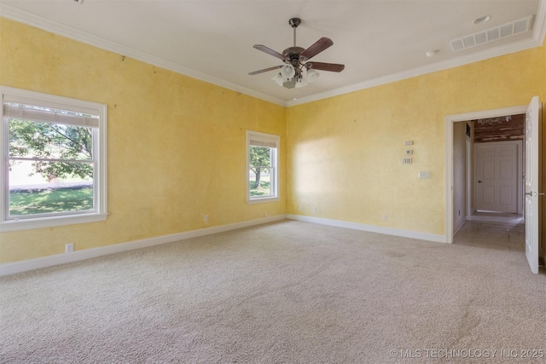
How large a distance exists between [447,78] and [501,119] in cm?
422

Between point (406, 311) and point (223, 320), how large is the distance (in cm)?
157

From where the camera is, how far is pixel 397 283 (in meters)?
2.79

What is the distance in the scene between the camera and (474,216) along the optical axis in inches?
276

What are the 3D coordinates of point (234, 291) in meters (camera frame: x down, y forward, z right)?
(1.12, 2.62, -0.40)

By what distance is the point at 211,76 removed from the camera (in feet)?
16.4

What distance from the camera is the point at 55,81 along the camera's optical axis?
3.35 metres

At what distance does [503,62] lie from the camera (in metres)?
3.86

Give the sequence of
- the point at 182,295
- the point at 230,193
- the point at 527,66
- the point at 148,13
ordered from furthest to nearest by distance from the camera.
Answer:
the point at 230,193 → the point at 527,66 → the point at 148,13 → the point at 182,295

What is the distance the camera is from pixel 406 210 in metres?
4.84

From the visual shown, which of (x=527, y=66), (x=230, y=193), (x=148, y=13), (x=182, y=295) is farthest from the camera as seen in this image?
(x=230, y=193)

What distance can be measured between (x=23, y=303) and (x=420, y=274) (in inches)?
162

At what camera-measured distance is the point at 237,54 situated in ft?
13.4

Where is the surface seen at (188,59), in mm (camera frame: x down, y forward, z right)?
(-2060, 4273, -1424)

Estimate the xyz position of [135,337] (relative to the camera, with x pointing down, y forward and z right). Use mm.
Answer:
(1145, 1879, -1016)

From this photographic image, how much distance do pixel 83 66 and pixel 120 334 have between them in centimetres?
356

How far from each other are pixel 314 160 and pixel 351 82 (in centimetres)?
193

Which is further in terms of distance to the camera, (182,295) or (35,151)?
(35,151)

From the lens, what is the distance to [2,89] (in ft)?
9.77

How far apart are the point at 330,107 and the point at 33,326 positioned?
5.82m

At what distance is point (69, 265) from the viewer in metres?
3.34

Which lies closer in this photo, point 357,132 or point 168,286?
point 168,286

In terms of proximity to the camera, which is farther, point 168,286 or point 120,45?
point 120,45
